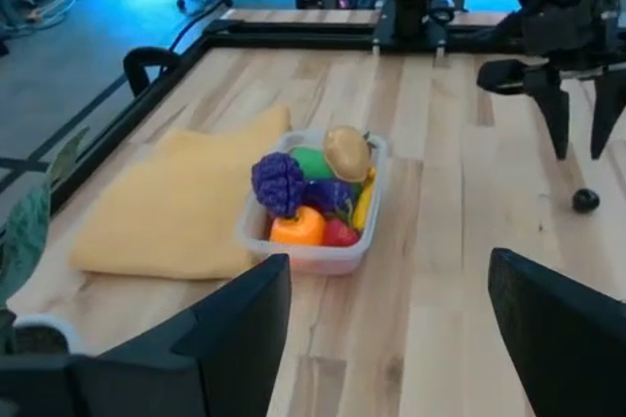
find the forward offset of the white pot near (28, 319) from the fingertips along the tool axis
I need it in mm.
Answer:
152mm
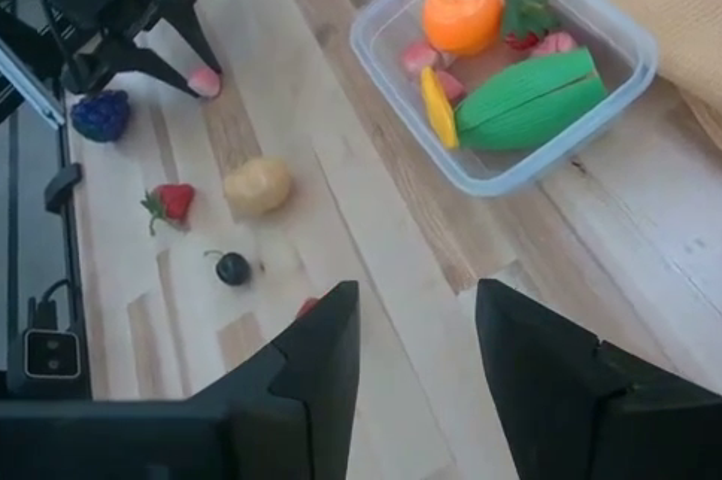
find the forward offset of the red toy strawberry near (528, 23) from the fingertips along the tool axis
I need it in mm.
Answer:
219mm
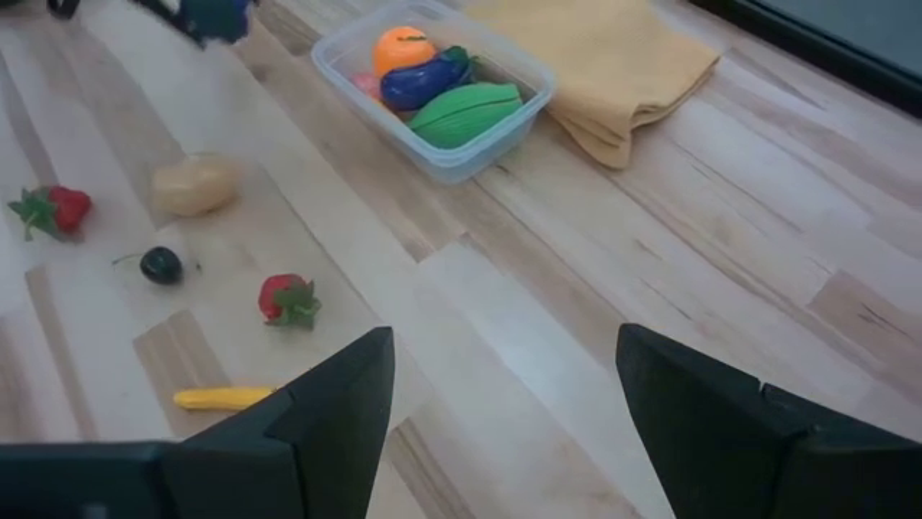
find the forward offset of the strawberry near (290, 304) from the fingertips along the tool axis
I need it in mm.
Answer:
163mm
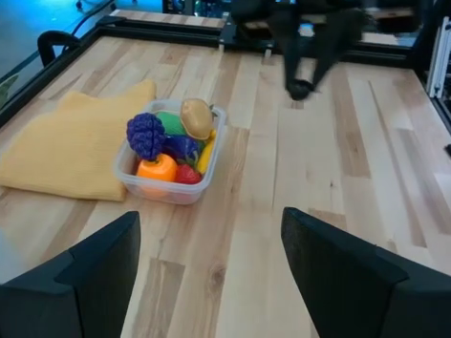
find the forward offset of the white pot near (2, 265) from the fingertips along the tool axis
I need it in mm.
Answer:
139mm
